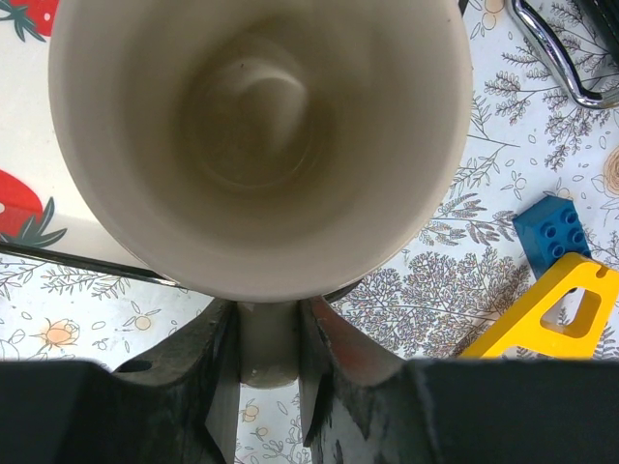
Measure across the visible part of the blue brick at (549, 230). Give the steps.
Real size ≈ 3.9 cm
Endpoints: (538, 201), (560, 257)
Size in pixels = √((560 − 538)² + (257 − 201)²) = 60 px
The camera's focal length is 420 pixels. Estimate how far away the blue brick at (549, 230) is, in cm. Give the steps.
Depth = focal length × real size ÷ size in pixels = 420 × 3.9 ÷ 60 = 27.3 cm
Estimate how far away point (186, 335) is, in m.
0.09
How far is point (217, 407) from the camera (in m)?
0.09
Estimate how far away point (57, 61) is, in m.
0.09
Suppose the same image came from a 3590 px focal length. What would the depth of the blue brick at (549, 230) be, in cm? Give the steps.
Depth = focal length × real size ÷ size in pixels = 3590 × 3.9 ÷ 60 = 233.3 cm
